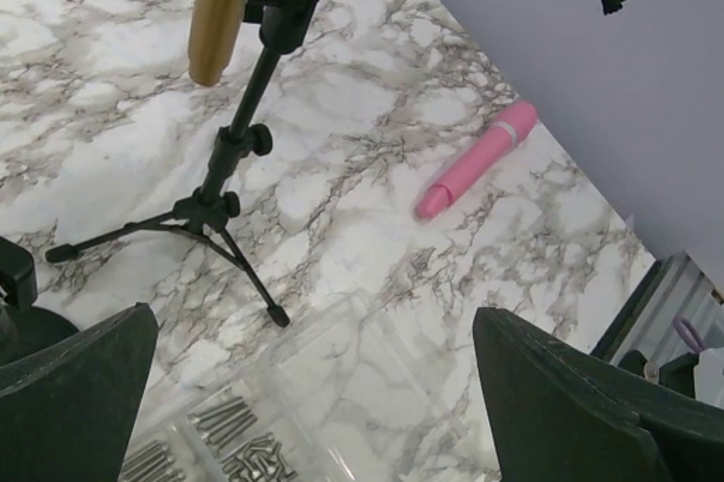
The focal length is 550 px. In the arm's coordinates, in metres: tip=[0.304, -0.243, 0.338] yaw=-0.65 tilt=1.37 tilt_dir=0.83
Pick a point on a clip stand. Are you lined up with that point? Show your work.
Clip stand: at (9, 330)
Going straight down, the gripper lands at: (163, 458)
Error right in the picture ≈ -0.097 m
Error up in the picture ≈ 0.037 m
Picture right, in the arm's axes = (cos(yaw), sin(yaw)) = (cos(-0.65), sin(-0.65)) = (0.796, -0.605)
Picture up, in the arm's axes = (-sin(yaw), cos(yaw)) = (0.605, 0.796)
Move = error right · picture right + error up · picture up = -0.097 · (0.796, -0.605) + 0.037 · (0.605, 0.796) = (-0.055, 0.088) m
New position = tip + move = (0.304, -0.243) + (-0.055, 0.088) = (0.249, -0.155) m
Length of the move = √((-0.055)² + 0.088²) = 0.104 m
Lined up (within 0.02 m)? 0.104 ≥ 0.02, so no
